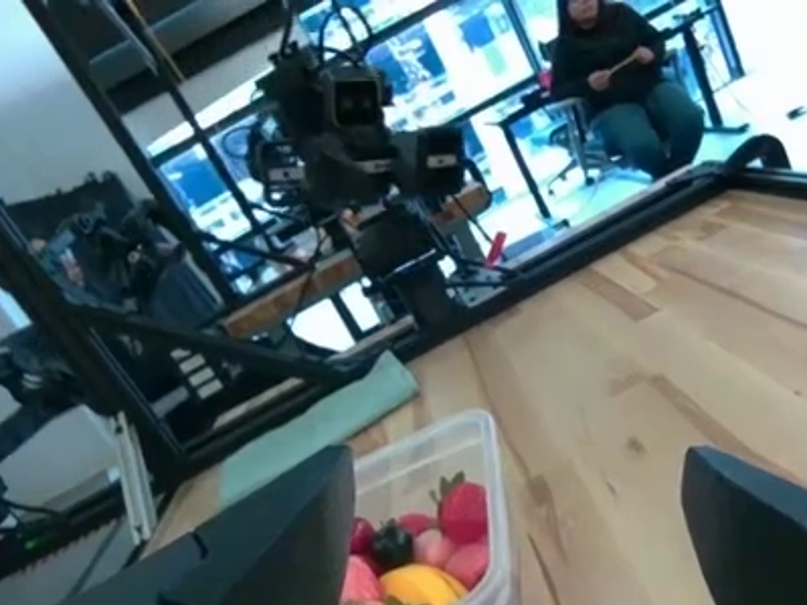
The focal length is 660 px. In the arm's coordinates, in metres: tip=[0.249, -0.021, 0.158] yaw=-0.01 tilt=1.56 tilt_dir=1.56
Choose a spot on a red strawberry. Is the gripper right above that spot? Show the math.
Red strawberry: pixel (466, 567)
Where the gripper would land: below the image
Offset right in the image ≈ -0.087 m
Offset up in the image ≈ 0.185 m
Image right, in the arm's axes = (cos(yaw), sin(yaw)) = (cos(-0.01), sin(-0.01)) = (1.000, -0.010)
Image up, in the arm's axes = (-sin(yaw), cos(yaw)) = (0.010, 1.000)
Move = offset right × image right + offset up × image up = -0.087 × (1.000, -0.010) + 0.185 × (0.010, 1.000) = (-0.085, 0.186) m
Goal = tip + move = (0.249, -0.021) + (-0.085, 0.186) = (0.164, 0.165) m
Length of the move = √((-0.085)² + 0.186²) = 0.205 m
Lined up (within 0.02 m)? 0.205 ≥ 0.02, so no
